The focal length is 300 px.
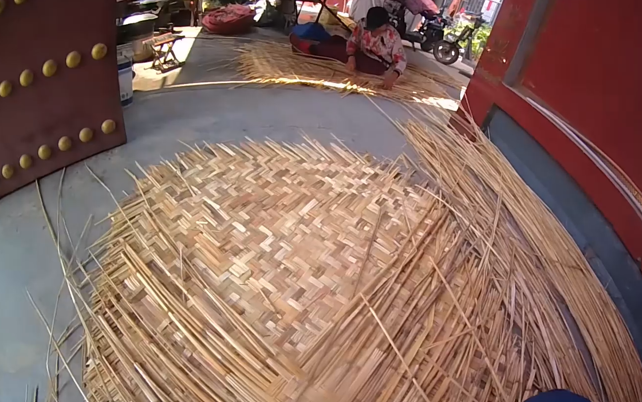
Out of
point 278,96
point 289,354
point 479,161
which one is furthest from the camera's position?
point 278,96

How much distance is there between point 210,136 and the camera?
1.23 m

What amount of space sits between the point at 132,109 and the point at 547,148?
90.97 inches

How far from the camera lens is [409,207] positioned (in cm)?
110.5

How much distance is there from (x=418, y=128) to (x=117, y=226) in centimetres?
162.1

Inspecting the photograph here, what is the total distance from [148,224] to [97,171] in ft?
1.43

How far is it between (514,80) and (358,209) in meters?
1.37

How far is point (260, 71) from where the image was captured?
7.841 feet

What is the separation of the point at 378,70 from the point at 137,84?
2.43m

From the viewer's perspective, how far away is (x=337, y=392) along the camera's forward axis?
56.1cm

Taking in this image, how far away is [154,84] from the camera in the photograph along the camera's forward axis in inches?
77.54

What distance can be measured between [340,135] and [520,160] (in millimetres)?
1077

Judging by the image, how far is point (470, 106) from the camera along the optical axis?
1.76 metres

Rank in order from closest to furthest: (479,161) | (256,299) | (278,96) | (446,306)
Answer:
1. (256,299)
2. (446,306)
3. (479,161)
4. (278,96)

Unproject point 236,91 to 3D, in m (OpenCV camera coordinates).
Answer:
(-0.564, -0.729, 1.871)

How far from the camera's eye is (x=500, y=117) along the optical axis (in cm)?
161.1

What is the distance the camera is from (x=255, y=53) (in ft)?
9.38

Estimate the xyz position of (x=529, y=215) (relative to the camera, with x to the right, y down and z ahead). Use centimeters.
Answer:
(102.6, 4.9, 124.5)

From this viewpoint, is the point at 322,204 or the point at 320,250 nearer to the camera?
the point at 320,250

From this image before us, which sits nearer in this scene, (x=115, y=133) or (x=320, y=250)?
(x=320, y=250)

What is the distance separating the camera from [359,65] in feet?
10.33

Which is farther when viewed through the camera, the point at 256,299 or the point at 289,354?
the point at 256,299

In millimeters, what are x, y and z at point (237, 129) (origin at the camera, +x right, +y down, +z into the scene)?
(-376, -325, 1317)
